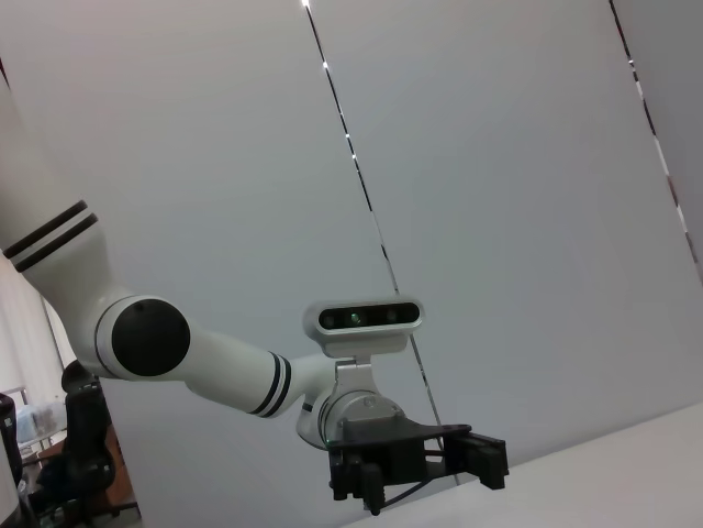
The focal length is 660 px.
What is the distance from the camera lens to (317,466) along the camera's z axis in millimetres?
883

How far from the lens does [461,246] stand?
2.979 ft

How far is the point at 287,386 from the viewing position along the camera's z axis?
1.932ft

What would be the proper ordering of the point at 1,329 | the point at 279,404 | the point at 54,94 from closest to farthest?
the point at 279,404, the point at 54,94, the point at 1,329

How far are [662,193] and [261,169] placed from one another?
1.808ft

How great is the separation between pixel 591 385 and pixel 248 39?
2.157ft

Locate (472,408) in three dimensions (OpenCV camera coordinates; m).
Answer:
(0.155, 0.195, 0.909)

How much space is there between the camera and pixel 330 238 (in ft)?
2.914

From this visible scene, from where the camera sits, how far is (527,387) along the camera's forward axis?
914 mm

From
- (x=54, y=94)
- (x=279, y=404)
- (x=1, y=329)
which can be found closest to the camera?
(x=279, y=404)

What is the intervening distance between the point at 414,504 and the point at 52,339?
4.550 meters

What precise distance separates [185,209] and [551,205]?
49.5cm

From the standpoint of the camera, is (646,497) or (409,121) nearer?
(646,497)

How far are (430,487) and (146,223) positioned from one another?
52.0 cm

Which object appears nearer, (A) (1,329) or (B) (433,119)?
(B) (433,119)

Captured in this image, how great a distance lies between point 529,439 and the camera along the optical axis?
0.914 meters

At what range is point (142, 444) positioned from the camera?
0.869 m

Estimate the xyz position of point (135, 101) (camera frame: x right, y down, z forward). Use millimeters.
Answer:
(-290, -213, 872)

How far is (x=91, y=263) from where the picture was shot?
20.13 inches

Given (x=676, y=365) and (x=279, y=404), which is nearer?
(x=279, y=404)

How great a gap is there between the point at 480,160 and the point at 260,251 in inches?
12.71

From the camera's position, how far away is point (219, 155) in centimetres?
87.9

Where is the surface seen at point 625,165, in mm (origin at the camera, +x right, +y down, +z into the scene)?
(367, -138, 924)
